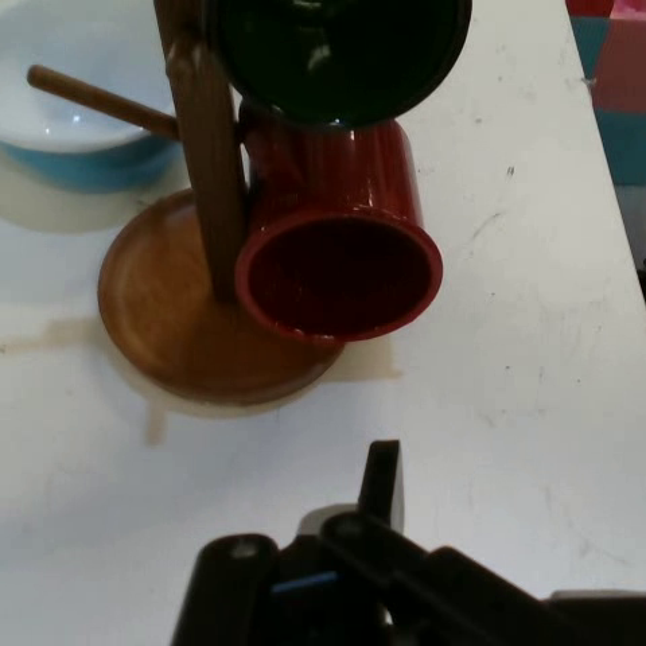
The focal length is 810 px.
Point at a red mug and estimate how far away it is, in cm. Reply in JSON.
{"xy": [339, 265], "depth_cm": 45.8}
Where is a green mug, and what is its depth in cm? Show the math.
Location: (347, 63)
Opposite edges: (222, 63), (454, 63)
Size in the image = 454 - 222 = 232 px
True size ≈ 8.1 cm
Depth = focal length * true size / size in the image = 810 * 8.1 / 232 = 28.3 cm
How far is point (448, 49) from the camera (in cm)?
28.9
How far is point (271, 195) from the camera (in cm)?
37.6
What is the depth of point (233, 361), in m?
0.447
